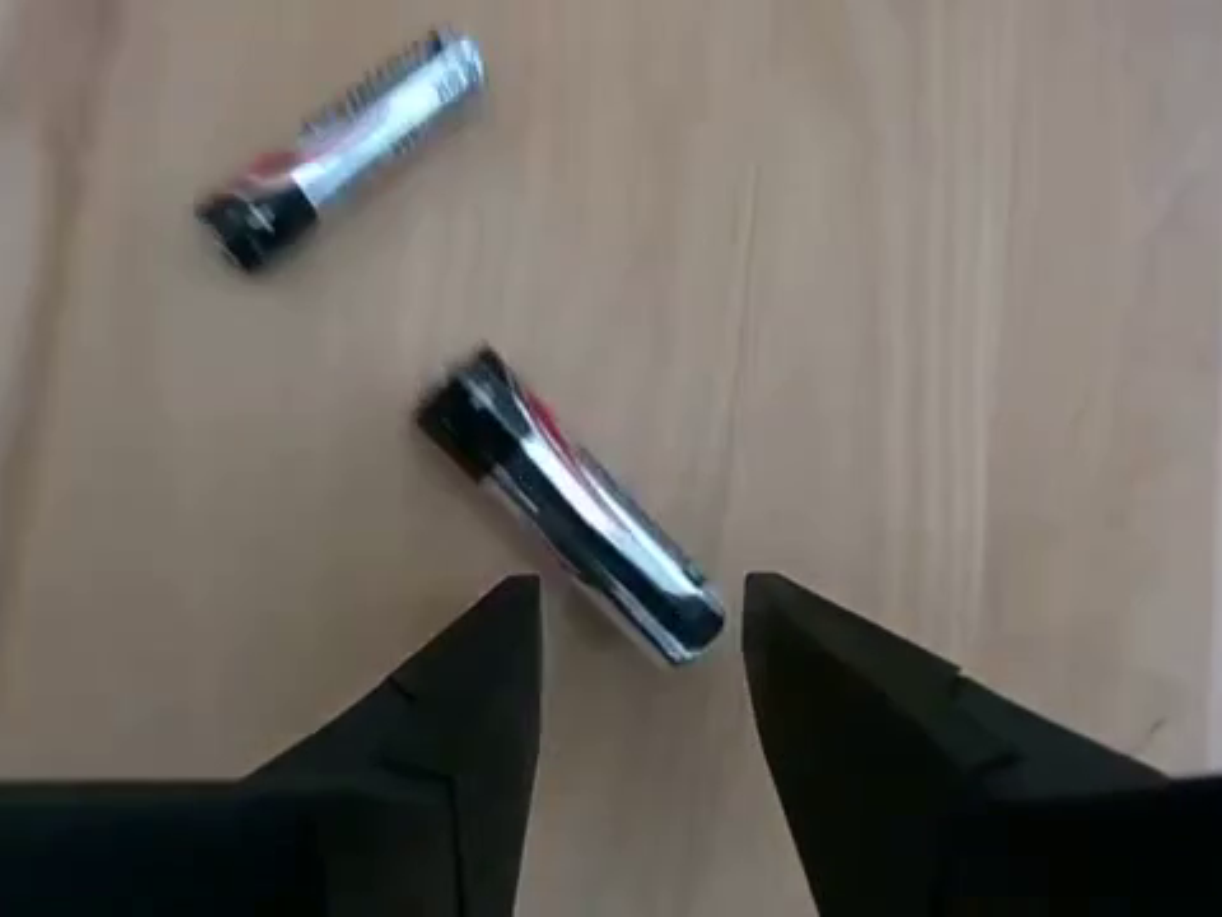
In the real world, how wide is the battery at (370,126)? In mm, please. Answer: 11 millimeters wide.
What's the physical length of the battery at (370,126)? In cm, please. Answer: 5 centimeters end to end.
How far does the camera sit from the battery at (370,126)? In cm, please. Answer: I'd estimate 11 centimeters.
